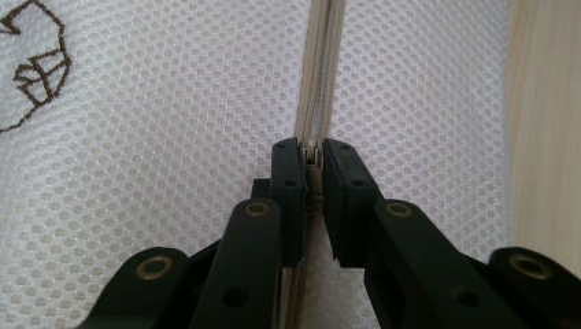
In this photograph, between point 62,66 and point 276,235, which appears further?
point 62,66

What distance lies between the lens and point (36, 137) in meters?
0.115

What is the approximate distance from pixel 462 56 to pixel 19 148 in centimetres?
18.9

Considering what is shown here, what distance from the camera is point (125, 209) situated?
0.372 feet

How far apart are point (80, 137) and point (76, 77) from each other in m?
0.026

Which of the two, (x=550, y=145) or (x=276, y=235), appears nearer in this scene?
(x=276, y=235)

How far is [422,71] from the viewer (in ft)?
0.433

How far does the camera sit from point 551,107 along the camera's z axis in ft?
0.435

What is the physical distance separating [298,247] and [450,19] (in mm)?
129

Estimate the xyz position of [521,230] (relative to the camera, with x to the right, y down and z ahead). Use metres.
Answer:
(0.095, 0.027, 0.121)

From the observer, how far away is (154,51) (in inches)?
4.90

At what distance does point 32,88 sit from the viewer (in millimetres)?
119

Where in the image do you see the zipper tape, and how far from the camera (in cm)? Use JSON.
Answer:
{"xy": [317, 69], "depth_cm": 11.8}

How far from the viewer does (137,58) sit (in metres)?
0.123

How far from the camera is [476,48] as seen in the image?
0.136 metres

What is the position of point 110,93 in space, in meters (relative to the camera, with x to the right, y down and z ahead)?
(-0.073, -0.029, 0.120)

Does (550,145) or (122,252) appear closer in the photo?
(122,252)
